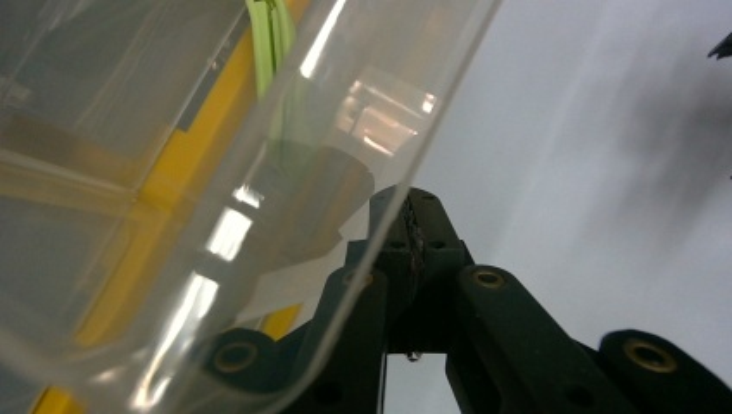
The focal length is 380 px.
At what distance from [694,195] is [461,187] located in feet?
0.62

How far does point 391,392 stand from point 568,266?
0.583ft

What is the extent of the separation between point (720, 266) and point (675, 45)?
0.629ft

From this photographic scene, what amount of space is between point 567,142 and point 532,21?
0.387 feet

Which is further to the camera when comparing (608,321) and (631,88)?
(631,88)

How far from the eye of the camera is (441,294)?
3.20 inches

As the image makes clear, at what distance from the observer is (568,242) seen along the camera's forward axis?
30.8cm

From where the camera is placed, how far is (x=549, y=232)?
0.31m

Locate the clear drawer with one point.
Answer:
(214, 214)

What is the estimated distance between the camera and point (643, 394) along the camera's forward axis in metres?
0.05

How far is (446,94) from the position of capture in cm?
33.3

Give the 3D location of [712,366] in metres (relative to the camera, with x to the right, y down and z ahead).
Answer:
(0.265, 0.122, 0.283)

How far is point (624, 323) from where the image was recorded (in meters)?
0.29

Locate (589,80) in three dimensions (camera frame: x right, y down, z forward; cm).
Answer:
(19.9, -11.2, 32.8)

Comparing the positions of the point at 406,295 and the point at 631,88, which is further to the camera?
the point at 631,88

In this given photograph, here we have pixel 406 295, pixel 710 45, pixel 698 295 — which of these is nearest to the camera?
pixel 406 295

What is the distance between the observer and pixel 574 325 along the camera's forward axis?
298 mm

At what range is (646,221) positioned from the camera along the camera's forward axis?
0.30 meters
